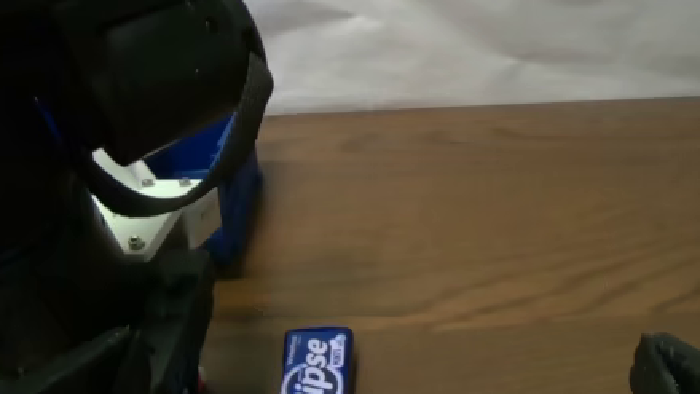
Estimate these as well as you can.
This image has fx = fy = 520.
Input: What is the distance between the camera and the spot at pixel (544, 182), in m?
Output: 0.466 meters.
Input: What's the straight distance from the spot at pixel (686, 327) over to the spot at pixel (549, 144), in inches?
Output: I'd say 10.2 inches.
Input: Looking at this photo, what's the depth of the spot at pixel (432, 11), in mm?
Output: It's about 558 millimeters away.
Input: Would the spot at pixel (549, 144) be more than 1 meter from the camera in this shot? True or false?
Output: False.
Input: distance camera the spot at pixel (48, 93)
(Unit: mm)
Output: The camera is 153 millimeters from the spot at pixel (48, 93).
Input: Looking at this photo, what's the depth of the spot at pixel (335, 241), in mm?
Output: Approximately 414 millimeters.
